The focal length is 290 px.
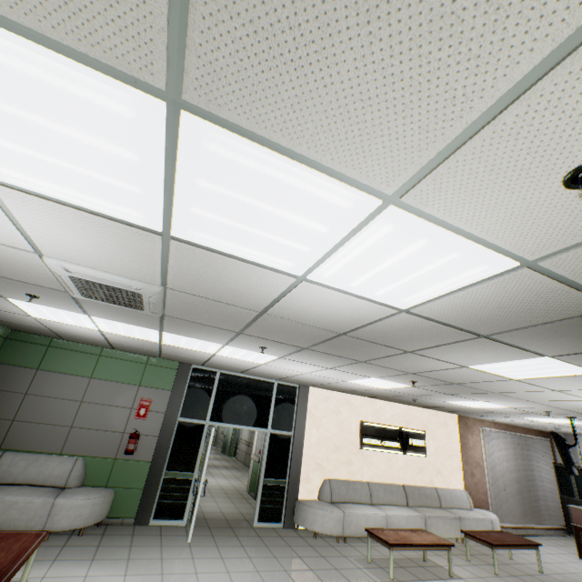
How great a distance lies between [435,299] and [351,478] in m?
7.59

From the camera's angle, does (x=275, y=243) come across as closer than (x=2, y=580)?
Yes

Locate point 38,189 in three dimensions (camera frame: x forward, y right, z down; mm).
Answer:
(1665, -1444, -580)

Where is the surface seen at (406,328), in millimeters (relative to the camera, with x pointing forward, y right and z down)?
(2961, 1170, 384)

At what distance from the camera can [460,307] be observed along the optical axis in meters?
2.35

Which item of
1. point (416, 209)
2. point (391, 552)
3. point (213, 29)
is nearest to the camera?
point (213, 29)

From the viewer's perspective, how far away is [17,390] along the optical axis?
5902 mm

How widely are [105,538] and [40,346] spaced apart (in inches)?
157

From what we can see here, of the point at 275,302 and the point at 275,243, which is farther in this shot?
the point at 275,302

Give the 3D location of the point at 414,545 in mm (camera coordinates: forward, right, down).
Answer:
(5465, 2314, 4773)

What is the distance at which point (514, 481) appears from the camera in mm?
9984

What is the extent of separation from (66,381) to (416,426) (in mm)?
9648

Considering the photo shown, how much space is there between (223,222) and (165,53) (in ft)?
2.83

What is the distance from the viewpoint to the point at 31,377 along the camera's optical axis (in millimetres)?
6051

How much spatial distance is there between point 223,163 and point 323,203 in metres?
0.51

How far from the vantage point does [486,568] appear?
623cm

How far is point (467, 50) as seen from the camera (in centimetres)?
83

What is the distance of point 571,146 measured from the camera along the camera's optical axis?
1038 mm

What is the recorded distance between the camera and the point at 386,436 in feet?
28.7

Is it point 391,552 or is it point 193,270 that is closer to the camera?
point 193,270

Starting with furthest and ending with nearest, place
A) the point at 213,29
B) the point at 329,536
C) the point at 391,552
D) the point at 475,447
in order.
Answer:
the point at 475,447 → the point at 329,536 → the point at 391,552 → the point at 213,29

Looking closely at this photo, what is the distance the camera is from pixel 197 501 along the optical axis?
570cm

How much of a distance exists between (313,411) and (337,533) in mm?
2657
